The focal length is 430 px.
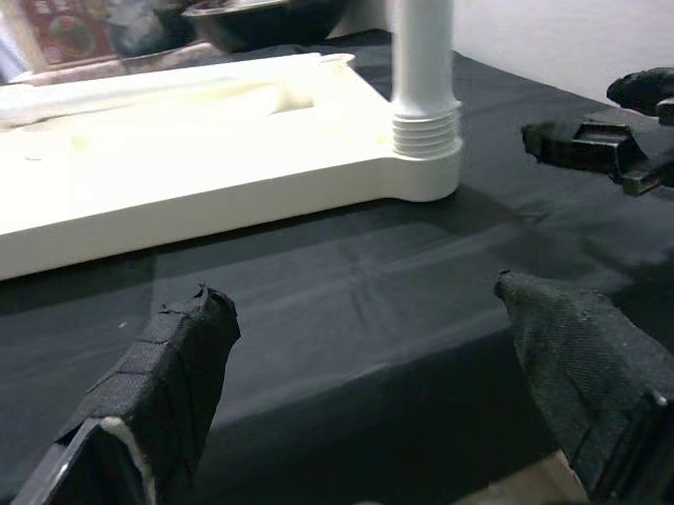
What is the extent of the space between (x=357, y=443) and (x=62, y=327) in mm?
182

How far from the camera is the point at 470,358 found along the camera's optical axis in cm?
19.5

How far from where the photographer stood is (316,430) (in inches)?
7.17

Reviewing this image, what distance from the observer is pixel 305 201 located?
0.309 meters

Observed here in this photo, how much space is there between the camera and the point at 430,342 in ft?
0.660

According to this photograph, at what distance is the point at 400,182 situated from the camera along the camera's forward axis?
30.9 centimetres

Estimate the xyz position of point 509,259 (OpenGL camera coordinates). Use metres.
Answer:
(0.094, -0.003, -0.243)

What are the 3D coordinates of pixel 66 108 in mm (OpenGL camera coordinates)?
(-328, 174, -509)

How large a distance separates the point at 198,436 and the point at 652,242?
0.838 ft

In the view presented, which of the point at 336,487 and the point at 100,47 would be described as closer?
the point at 336,487

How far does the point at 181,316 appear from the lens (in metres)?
0.083

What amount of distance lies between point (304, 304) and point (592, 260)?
157mm

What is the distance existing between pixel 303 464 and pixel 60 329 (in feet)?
0.536

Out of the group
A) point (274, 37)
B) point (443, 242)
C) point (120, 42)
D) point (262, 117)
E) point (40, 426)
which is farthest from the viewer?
point (120, 42)

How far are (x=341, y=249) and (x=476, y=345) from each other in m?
0.107

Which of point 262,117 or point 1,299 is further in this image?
point 262,117

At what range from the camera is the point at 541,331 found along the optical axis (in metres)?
0.088

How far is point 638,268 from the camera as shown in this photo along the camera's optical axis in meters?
0.222

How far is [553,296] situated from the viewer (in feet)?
0.280

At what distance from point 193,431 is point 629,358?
74 millimetres

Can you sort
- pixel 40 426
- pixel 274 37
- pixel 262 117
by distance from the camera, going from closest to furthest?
1. pixel 40 426
2. pixel 262 117
3. pixel 274 37

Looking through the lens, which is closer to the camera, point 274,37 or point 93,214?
point 93,214

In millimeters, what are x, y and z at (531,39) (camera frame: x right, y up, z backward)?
(242, 277, -551)
